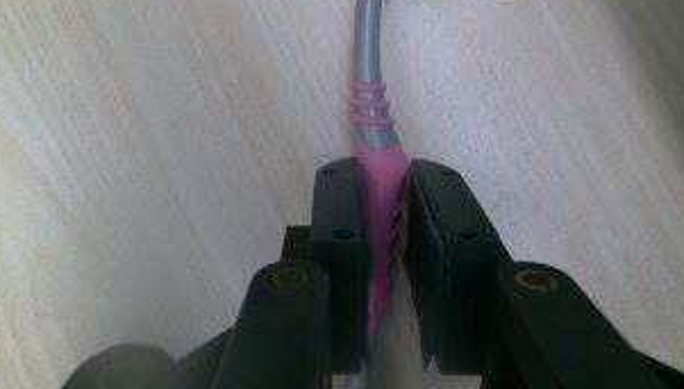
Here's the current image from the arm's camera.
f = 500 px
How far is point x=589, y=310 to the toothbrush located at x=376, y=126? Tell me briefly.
It comes to 51 millimeters.

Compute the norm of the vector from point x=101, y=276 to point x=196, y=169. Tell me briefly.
Roughly 34 millimeters.

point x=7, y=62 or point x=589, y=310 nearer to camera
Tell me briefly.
The closer one is point x=589, y=310.

